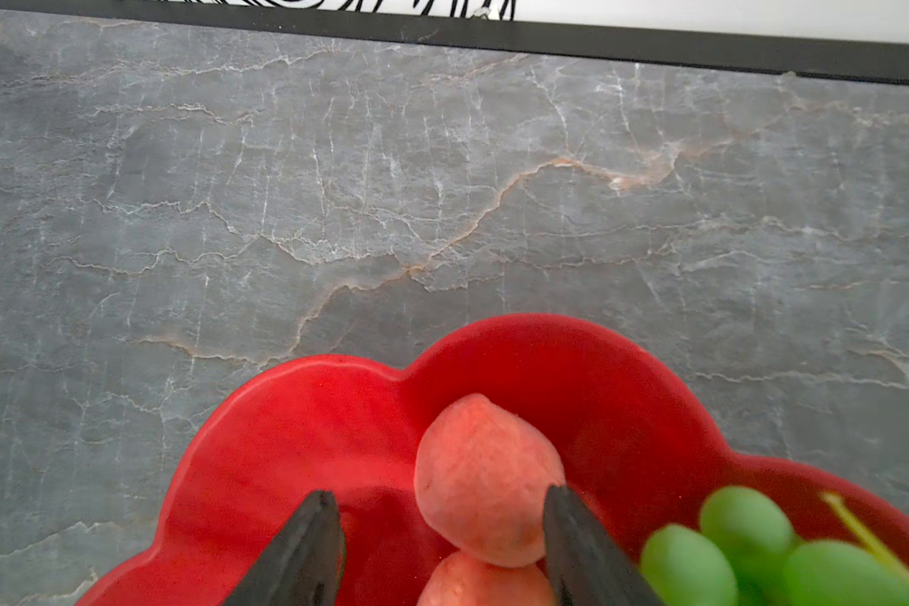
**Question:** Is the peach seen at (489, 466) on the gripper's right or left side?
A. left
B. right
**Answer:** B

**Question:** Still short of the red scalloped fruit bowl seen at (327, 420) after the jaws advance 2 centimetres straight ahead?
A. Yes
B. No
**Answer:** A

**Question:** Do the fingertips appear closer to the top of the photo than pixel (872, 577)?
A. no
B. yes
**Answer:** B

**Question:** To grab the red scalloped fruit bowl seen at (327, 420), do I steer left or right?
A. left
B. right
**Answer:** A

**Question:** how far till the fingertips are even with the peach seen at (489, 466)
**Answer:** 15 millimetres

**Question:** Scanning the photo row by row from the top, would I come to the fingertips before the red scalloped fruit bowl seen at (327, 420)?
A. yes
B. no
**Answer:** B

